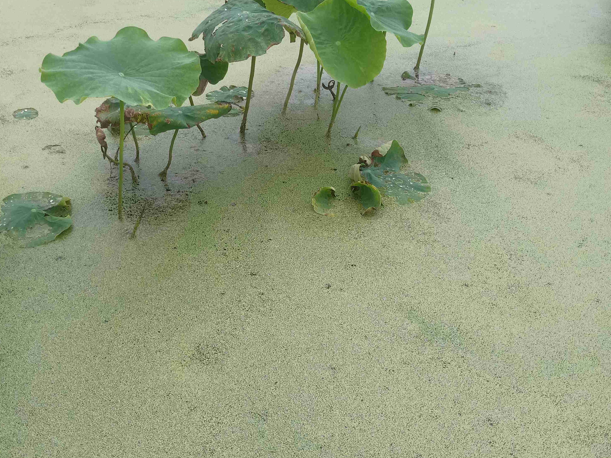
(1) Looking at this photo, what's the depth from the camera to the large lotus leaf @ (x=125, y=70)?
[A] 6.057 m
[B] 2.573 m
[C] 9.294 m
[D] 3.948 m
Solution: B
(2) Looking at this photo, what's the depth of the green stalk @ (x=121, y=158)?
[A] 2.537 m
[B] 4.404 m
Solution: A
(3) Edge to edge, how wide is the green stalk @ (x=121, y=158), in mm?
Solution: 10 mm
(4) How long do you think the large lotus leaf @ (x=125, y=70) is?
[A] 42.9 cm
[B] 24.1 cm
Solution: A
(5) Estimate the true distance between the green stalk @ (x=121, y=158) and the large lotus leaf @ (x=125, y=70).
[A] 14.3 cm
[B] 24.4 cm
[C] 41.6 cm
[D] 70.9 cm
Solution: B
